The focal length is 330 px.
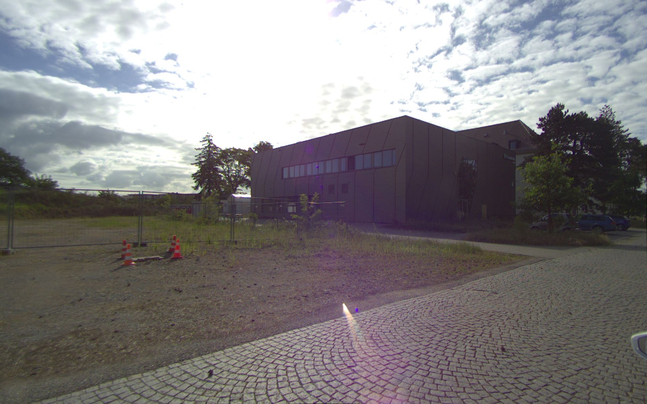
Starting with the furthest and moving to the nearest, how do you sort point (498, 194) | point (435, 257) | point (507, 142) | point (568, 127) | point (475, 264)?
point (507, 142)
point (568, 127)
point (498, 194)
point (435, 257)
point (475, 264)

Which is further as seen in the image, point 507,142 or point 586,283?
point 507,142

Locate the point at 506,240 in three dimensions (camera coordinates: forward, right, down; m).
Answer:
(16.43, 8.96, 1.71)

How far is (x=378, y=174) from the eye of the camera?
33529 millimetres

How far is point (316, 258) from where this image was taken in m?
9.86

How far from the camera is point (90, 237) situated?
14795mm

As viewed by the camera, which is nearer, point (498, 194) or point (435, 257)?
point (435, 257)

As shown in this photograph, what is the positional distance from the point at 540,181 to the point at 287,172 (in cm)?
3191

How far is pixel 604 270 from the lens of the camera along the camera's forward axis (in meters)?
8.49

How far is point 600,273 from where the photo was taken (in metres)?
7.95

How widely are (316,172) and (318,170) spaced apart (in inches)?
17.6

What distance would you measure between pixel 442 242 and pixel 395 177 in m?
18.6

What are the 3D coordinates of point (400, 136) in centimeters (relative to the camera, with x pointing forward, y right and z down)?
(3161, 710, -619)

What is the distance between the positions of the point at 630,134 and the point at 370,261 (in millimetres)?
94354

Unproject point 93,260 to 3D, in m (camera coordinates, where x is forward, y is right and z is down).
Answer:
(8.59, -6.01, 1.39)

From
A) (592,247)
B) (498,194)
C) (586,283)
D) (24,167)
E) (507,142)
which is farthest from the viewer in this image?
(24,167)

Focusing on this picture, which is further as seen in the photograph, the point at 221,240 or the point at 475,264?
the point at 221,240

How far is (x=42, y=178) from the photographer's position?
204 ft

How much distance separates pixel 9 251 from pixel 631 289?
1549 centimetres

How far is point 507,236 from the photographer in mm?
16719

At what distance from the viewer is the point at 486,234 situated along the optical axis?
1712 cm

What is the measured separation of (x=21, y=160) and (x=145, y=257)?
83.6 m

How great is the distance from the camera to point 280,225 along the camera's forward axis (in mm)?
21086
